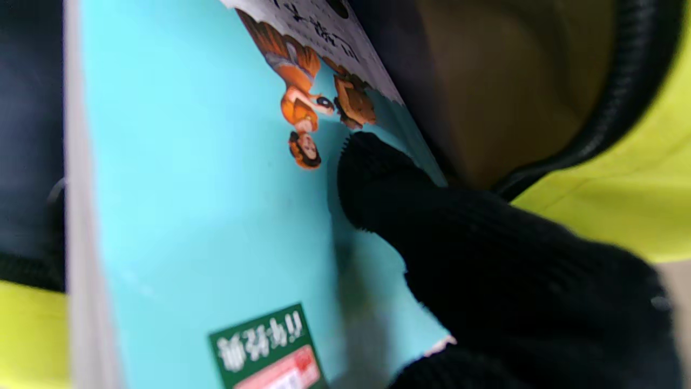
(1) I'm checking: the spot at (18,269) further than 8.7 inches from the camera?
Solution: No
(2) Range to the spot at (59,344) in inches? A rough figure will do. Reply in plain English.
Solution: The camera sees the spot at (59,344) at a depth of 4 inches.
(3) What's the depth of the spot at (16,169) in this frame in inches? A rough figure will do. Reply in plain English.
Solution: The estimated depth of the spot at (16,169) from the camera is 4 inches.
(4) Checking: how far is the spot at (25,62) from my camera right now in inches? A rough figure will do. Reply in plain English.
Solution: The spot at (25,62) is at a depth of 4 inches.
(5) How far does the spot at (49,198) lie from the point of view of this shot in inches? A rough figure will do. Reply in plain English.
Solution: The depth at the spot at (49,198) is 4 inches.
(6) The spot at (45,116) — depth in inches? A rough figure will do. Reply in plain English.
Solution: In this image, the depth of the spot at (45,116) is roughly 4 inches.
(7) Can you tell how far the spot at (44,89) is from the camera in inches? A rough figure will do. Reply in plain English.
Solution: The estimated depth of the spot at (44,89) from the camera is 4 inches.
